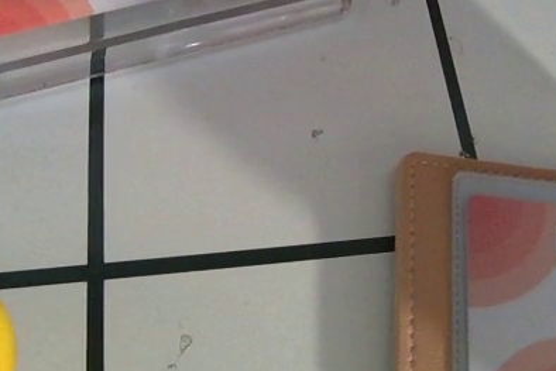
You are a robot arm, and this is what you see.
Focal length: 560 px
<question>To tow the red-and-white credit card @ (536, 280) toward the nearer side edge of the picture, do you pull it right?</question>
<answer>yes</answer>
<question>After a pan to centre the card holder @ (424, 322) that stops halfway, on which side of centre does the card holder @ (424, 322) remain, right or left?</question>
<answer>right</answer>
